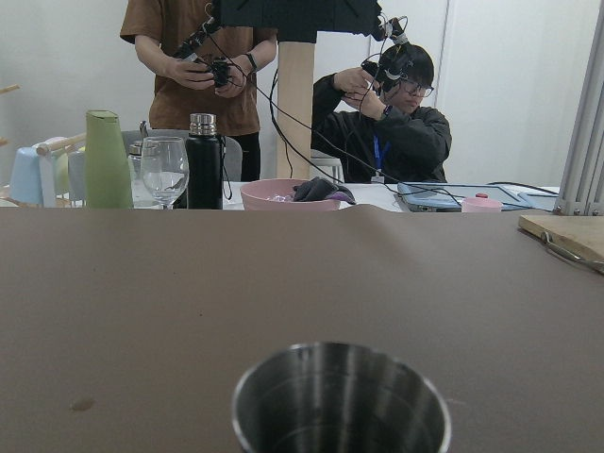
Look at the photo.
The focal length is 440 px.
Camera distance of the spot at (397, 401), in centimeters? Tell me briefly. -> The spot at (397, 401) sits 17.2 cm from the camera.
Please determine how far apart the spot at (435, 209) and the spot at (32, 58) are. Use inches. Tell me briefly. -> Going straight from the spot at (435, 209) to the spot at (32, 58) covers 90.4 in.
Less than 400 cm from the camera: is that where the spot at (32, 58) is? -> Yes
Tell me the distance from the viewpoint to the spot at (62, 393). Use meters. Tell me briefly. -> Seen from the camera, the spot at (62, 393) lies at a depth of 0.267 m.
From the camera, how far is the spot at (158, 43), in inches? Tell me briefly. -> From the lens, the spot at (158, 43) is about 59.2 in away.
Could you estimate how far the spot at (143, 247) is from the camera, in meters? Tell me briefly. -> Relative to the camera, the spot at (143, 247) sits at a depth of 0.501 m.
